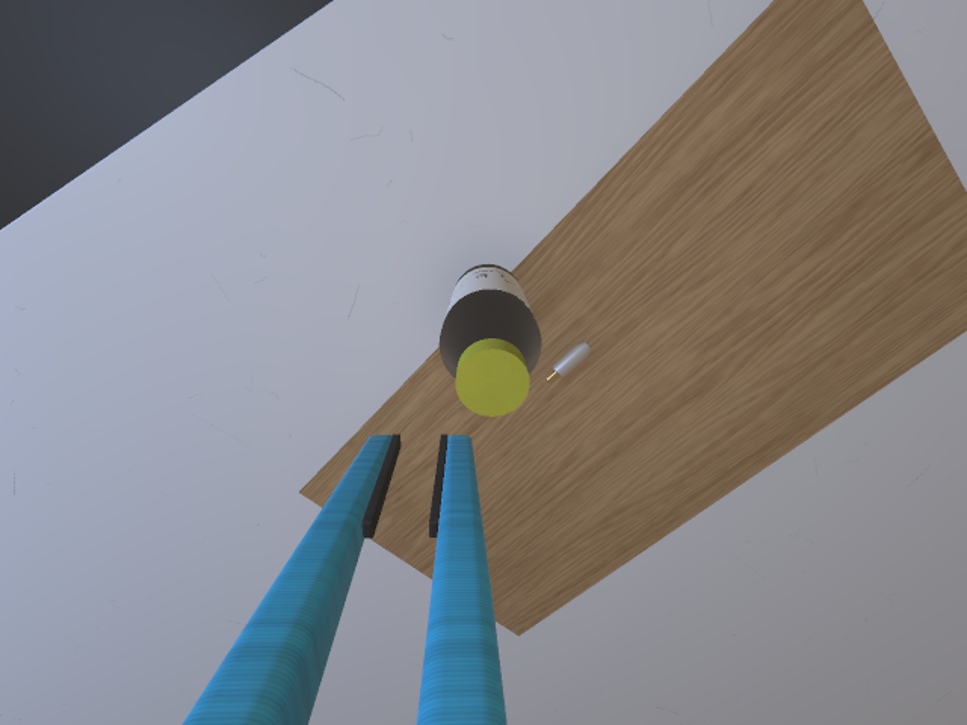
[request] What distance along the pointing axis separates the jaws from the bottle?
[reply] 4.3 centimetres
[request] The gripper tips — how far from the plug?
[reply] 20.7 centimetres
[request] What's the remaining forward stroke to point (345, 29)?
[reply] 19.0 centimetres
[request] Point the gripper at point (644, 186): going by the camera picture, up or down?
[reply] Up
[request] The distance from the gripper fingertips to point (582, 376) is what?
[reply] 22.8 centimetres
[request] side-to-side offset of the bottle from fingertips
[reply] Right 2.3 centimetres
